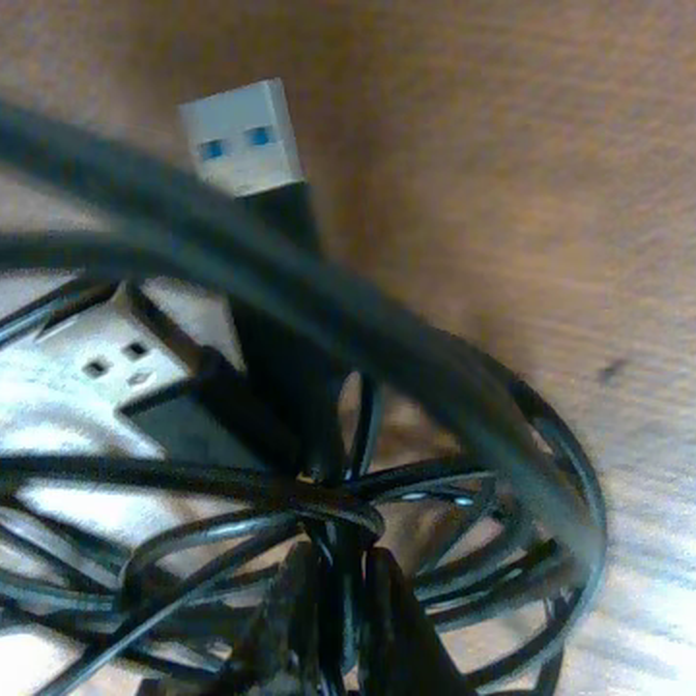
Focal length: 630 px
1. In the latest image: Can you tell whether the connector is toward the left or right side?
left
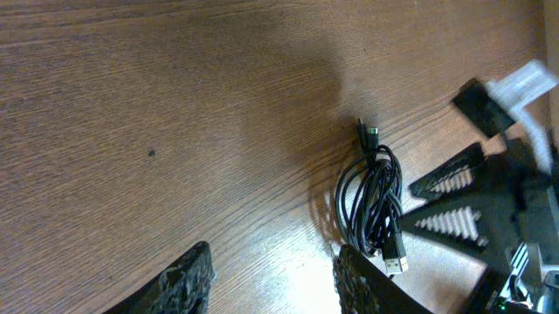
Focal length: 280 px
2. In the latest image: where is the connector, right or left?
right
